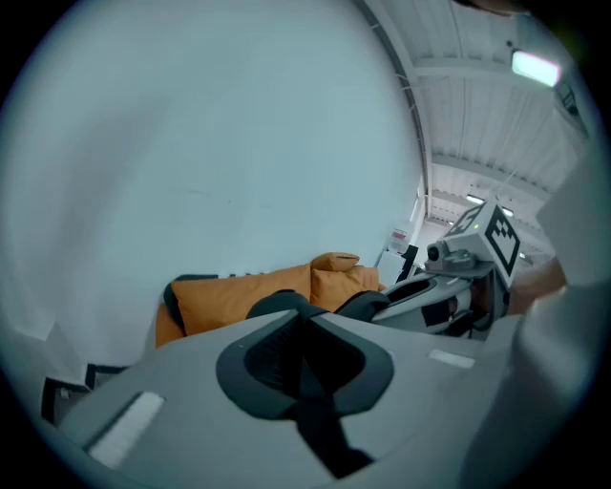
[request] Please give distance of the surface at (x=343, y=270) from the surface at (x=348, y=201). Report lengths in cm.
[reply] Approximately 46.9cm
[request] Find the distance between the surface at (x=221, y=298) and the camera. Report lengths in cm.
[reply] Approximately 37.5cm
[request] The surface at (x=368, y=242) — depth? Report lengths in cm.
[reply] Approximately 141.3cm
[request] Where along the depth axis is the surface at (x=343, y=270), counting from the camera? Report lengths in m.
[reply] Approximately 0.889m
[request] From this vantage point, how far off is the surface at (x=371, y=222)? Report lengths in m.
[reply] Approximately 1.311m
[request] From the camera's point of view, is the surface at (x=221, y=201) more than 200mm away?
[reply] Yes
